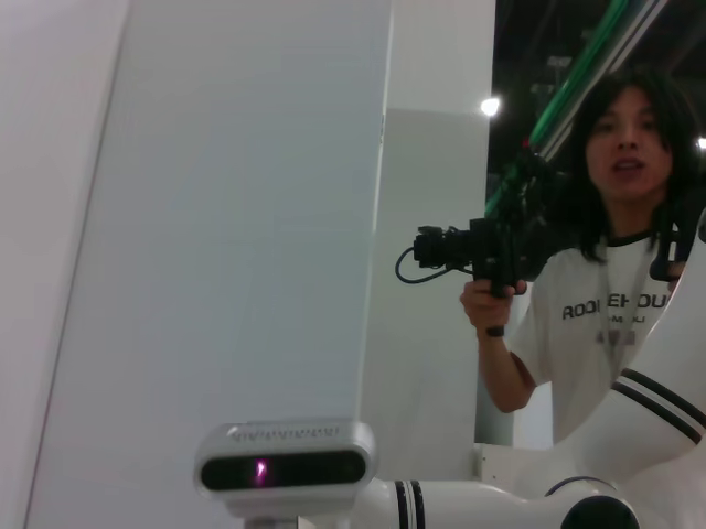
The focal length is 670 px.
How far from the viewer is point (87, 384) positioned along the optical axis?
84.6 centimetres

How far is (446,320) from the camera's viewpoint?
194.7cm

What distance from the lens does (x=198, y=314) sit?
87.4 centimetres

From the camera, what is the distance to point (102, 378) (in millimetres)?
848

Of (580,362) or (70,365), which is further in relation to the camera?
(580,362)

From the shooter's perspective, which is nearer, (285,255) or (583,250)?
(285,255)

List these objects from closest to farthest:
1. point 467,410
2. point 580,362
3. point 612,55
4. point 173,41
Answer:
point 173,41 → point 580,362 → point 467,410 → point 612,55

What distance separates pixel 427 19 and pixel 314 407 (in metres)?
1.813

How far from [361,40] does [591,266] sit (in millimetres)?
561

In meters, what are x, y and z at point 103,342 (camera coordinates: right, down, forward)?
(-0.309, 0.095, 0.861)

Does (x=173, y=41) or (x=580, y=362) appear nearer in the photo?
(x=173, y=41)

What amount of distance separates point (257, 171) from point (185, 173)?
0.098 meters

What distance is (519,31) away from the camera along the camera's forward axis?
437.4 centimetres

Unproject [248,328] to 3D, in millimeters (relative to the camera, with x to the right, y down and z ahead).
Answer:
(-126, 80, 870)

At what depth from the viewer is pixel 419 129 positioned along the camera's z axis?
87.18 inches

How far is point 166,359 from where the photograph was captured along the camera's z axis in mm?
857

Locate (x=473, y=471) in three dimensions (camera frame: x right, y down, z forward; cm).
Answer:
(34.7, 55.4, 183.5)

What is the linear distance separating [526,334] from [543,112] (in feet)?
12.703

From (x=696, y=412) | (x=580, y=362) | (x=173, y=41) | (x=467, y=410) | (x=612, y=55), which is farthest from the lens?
(x=612, y=55)

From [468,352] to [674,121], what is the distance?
3.214 ft

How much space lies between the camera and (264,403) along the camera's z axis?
2.773 ft

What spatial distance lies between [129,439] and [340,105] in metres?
0.533

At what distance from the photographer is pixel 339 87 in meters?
0.979
